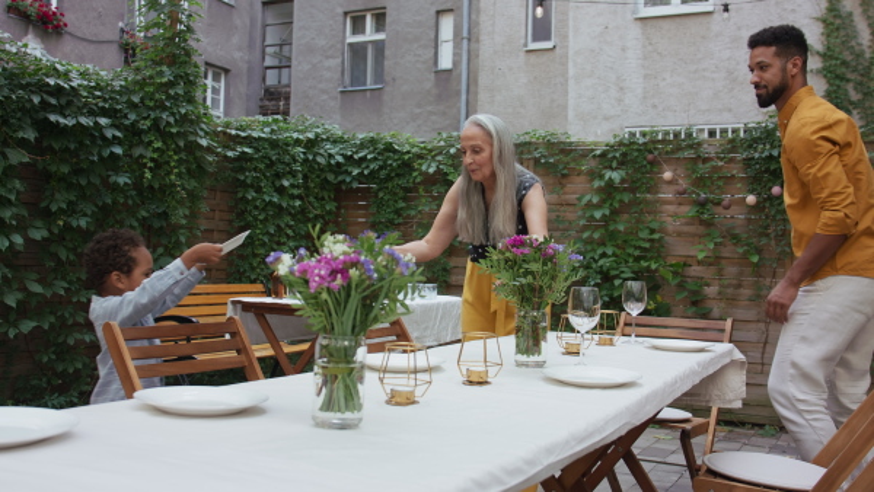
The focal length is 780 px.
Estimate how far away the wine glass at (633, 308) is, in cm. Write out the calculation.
Edge pixels: (634, 280), (634, 343)
Actual span ≈ 24.4 cm
Span in pixels = 343 - 280 = 63 px
Depth = focal length · actual span / span in pixels = 780 · 24.4 / 63 = 302.1 cm
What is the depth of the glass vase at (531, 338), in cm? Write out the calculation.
Edge pixels: (532, 310), (529, 367)
Actual span ≈ 17.1 cm
Span in pixels = √((532 - 529)² + (367 - 310)²) = 57 px
Depth = focal length · actual span / span in pixels = 780 · 17.1 / 57 = 234.0 cm
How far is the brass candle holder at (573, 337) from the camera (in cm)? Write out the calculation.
Edge pixels: (567, 314), (567, 355)
Actual span ≈ 15.1 cm
Span in pixels = 355 - 314 = 41 px
Depth = focal length · actual span / span in pixels = 780 · 15.1 / 41 = 287.3 cm
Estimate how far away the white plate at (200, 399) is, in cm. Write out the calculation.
Edge pixels: (133, 398), (267, 398)
Actual span ≈ 26.0 cm
Span in pixels = 267 - 133 = 134 px
Depth = focal length · actual span / span in pixels = 780 · 26.0 / 134 = 151.3 cm
